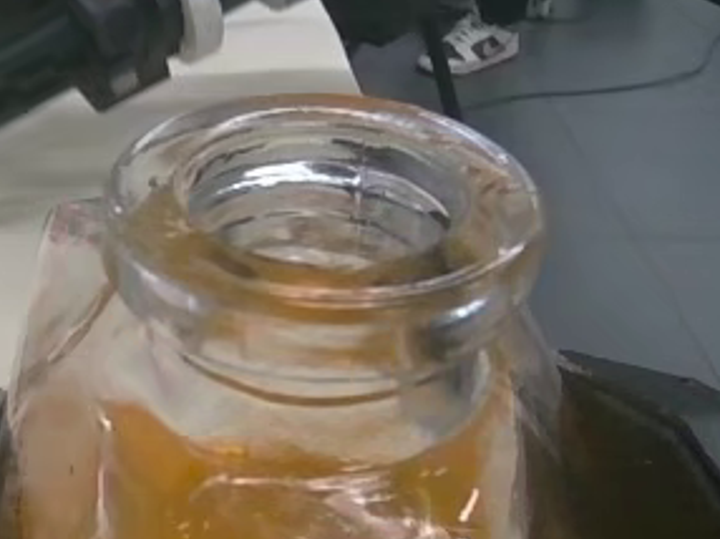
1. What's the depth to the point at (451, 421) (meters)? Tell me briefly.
Depth: 0.081m.
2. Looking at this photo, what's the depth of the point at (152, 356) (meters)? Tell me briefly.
About 0.082m from the camera.
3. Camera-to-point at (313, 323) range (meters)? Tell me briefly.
0.076m, roughly.
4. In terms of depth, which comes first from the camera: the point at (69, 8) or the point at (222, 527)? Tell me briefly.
The nearer one is the point at (222, 527).
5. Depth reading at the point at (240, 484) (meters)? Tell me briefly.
Depth: 0.076m.
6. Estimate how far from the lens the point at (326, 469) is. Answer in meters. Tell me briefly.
I'd say 0.078m.
